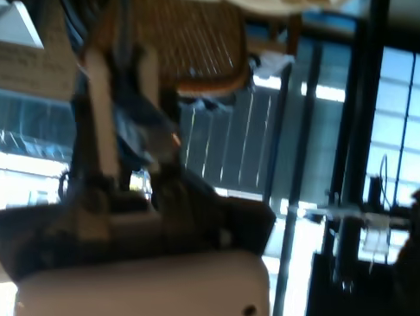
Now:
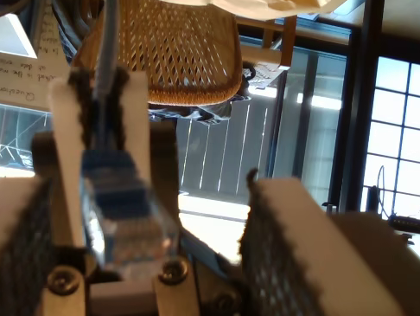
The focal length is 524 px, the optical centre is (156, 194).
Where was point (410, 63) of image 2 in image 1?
[415, 53]
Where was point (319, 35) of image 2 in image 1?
[324, 26]
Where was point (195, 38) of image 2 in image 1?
[202, 30]
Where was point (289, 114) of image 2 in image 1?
[293, 105]
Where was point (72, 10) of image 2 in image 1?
[78, 1]
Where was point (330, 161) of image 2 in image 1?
[333, 151]
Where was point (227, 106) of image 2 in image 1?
[232, 95]
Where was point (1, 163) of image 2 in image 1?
[4, 149]
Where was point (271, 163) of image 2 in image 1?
[274, 153]
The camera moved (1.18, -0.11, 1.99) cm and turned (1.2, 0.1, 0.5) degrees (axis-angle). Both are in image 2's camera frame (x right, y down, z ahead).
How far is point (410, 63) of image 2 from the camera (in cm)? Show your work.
In image 1: (415, 53)
Lens distortion: small
Without the rotation = (415, 53) rotated by (-1.2, -0.1, -0.5) degrees = (411, 63)
Disparity in x = 411 − 410 = 1 px, too small to triangulate
Estimated depth ≈ 302.0 cm
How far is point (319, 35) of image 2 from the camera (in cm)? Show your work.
In image 1: (324, 26)
Lens distortion: small
Without the rotation = (324, 26) rotated by (-1.2, -0.1, -0.5) degrees = (320, 37)
Disparity in y = 37 − 35 = 2 px, too small to triangulate
Estimated depth ≈ 304.9 cm
